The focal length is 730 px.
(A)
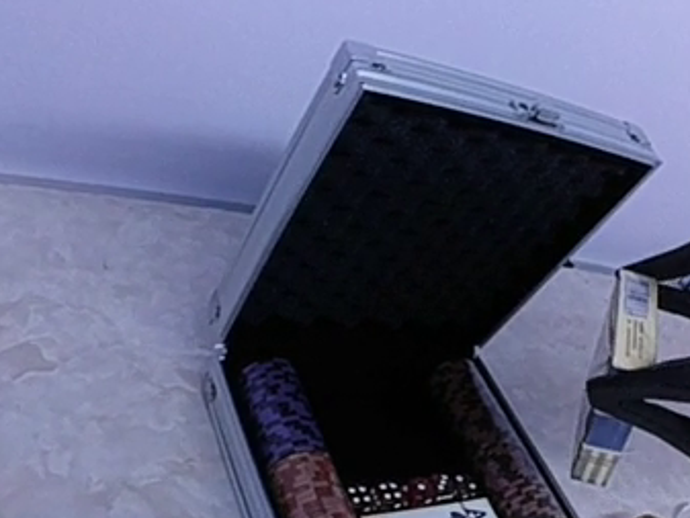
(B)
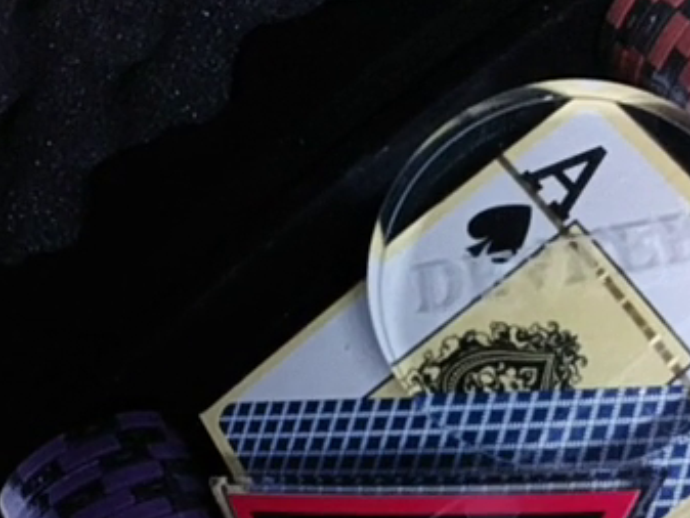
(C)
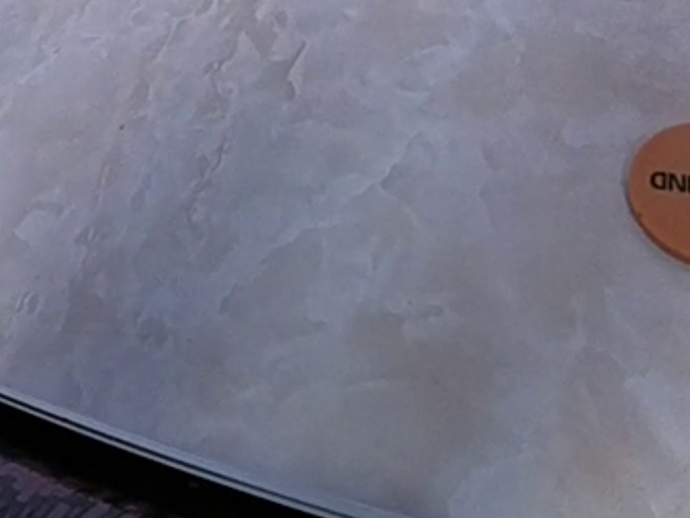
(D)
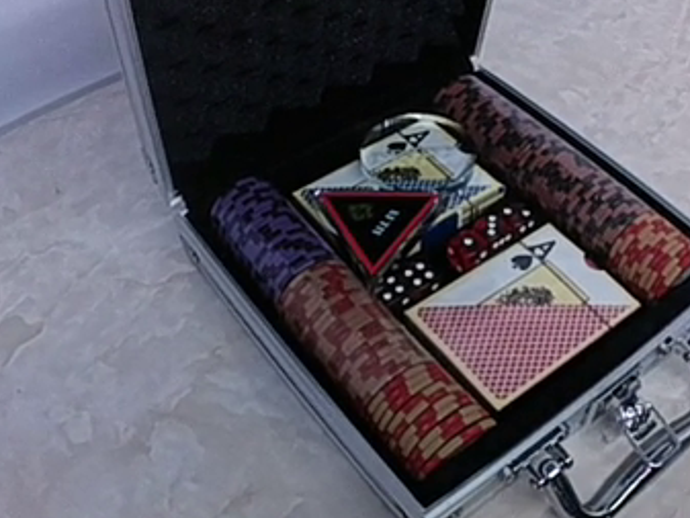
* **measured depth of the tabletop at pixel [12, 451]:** 318 mm
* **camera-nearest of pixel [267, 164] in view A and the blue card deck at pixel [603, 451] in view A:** the blue card deck at pixel [603, 451] in view A
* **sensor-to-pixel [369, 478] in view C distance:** 163 mm
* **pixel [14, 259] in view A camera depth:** 477 mm
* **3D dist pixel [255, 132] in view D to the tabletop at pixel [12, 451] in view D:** 199 mm
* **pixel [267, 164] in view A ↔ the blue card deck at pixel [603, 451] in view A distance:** 422 mm
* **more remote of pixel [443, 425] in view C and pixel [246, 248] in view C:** pixel [246, 248] in view C
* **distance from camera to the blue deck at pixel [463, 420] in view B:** 104 mm
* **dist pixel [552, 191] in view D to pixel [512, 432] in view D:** 137 mm
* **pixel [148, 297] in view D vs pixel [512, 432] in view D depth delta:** 105 mm
